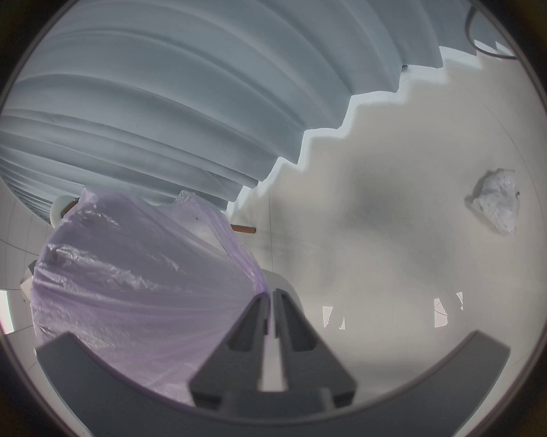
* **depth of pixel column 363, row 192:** 33.4 cm
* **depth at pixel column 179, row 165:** 55.9 cm
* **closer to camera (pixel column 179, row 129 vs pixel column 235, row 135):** pixel column 179, row 129
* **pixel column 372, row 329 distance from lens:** 23.8 cm
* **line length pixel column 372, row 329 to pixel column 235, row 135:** 69.9 cm
